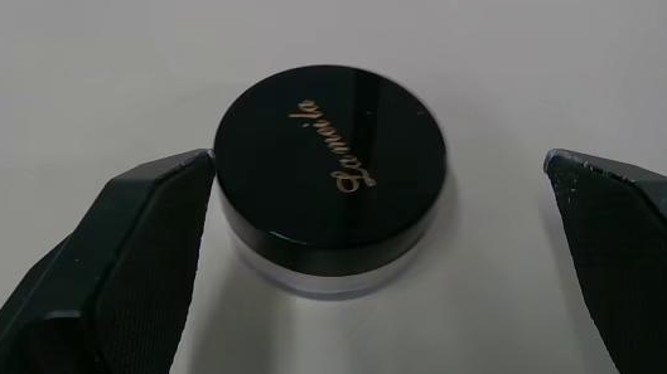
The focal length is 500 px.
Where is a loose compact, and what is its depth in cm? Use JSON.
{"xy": [329, 175], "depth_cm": 9.3}
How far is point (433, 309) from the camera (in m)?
0.11
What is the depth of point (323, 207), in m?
0.09
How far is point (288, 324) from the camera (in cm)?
10.8
